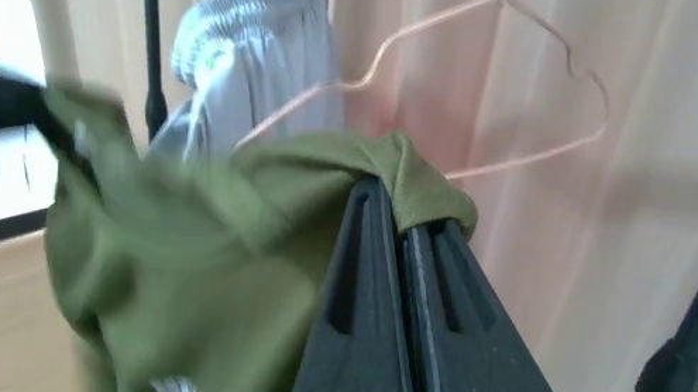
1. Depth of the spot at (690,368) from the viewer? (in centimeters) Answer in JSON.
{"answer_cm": 28.7}
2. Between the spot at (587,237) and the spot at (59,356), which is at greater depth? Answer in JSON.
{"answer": "spot at (59,356)"}
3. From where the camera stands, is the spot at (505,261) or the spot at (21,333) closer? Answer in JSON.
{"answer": "spot at (505,261)"}
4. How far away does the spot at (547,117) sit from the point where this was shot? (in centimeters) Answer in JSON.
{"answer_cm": 52.0}
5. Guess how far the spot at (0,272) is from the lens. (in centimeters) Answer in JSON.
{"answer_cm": 142.4}
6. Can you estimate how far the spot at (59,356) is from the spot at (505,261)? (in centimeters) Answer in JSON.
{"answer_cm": 114.3}
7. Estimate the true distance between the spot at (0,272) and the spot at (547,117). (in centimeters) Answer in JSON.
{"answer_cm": 163.5}
